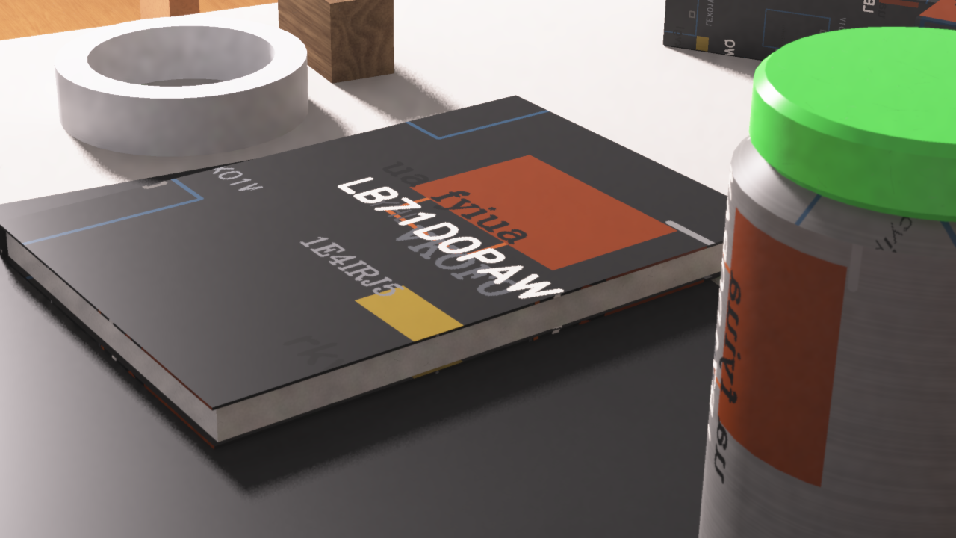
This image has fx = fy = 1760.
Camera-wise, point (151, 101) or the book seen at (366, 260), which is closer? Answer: the book seen at (366, 260)
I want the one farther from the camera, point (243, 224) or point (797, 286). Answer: point (243, 224)
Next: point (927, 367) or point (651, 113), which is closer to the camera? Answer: point (927, 367)
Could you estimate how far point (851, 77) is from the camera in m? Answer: 0.340 m
